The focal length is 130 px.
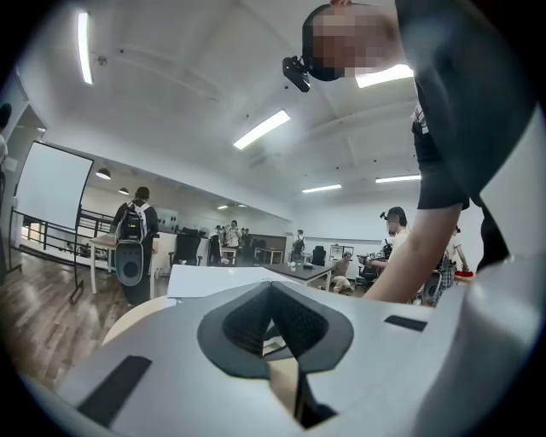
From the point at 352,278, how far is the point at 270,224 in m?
3.994

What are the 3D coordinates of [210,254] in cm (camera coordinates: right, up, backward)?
(-150.4, -88.6, -293.3)

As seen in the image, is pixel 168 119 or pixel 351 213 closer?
pixel 168 119

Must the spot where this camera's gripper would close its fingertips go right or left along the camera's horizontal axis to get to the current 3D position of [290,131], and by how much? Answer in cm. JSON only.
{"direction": "right", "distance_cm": 43.9}

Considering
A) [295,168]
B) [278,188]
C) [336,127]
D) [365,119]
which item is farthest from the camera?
[278,188]

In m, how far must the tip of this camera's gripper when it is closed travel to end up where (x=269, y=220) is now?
5.862

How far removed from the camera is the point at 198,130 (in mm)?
2714

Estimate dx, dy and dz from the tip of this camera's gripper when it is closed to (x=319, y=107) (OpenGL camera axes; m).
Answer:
(0.916, 2.197, -1.843)

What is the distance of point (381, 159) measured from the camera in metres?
2.573

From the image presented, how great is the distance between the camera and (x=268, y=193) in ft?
15.450

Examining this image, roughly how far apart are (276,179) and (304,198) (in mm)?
1713

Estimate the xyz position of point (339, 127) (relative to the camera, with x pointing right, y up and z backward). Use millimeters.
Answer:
(1441, 1951, -2234)

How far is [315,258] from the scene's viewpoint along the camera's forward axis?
4518mm

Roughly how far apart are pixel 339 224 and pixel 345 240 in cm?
61.4

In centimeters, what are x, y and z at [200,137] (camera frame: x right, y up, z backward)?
(-186.2, 211.2, -278.5)

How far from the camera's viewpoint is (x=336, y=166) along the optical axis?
11.222ft

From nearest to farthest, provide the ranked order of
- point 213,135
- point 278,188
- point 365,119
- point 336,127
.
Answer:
1. point 365,119
2. point 336,127
3. point 213,135
4. point 278,188

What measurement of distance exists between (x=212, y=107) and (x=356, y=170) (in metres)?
4.169

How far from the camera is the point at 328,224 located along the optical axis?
4.801m

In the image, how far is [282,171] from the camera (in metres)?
4.388

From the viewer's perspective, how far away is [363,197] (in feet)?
13.589

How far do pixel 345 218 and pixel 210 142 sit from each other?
506.0 cm

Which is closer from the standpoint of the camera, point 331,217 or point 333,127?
point 333,127

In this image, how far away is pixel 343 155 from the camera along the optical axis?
116.88 inches

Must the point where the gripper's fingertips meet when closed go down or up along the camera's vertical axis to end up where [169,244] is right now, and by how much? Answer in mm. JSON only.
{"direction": "down", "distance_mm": 515}

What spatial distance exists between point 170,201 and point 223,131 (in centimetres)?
263.3

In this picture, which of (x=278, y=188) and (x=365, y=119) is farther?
(x=278, y=188)
